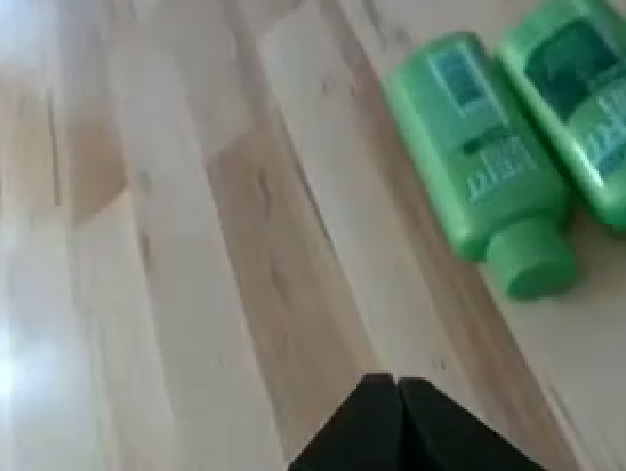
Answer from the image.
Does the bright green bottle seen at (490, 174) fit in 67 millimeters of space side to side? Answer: yep
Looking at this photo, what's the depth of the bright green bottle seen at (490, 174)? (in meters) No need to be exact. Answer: 0.22
